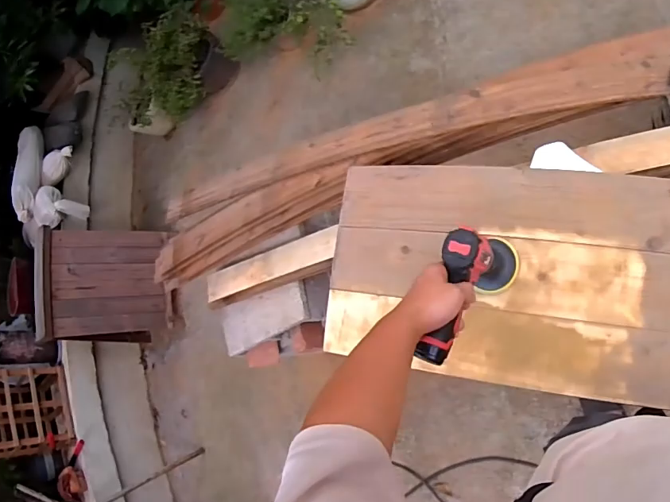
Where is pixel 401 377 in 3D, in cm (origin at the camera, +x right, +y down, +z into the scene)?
(6.9, 13.6, 51.6)

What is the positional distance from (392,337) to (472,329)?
0.966 ft

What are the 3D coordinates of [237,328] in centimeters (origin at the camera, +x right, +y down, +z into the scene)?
(-31.2, 22.3, 149.0)

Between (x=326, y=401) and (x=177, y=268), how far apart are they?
108.8 cm

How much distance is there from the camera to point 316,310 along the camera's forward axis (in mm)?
1326

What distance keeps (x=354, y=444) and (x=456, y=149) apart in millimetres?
760

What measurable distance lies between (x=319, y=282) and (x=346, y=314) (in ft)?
1.473

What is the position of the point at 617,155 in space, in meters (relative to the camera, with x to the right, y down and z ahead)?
(0.520, -0.199, 0.810)

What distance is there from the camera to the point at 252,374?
6.977 feet

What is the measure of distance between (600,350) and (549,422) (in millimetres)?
786

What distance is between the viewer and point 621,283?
0.645 meters

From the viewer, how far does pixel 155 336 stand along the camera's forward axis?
2784 mm

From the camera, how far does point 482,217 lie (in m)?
0.809

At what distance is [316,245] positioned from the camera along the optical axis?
127.0 centimetres

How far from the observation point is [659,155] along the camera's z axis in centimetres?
75.0

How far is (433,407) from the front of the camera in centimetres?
158.4

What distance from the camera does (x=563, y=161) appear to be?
0.743 meters
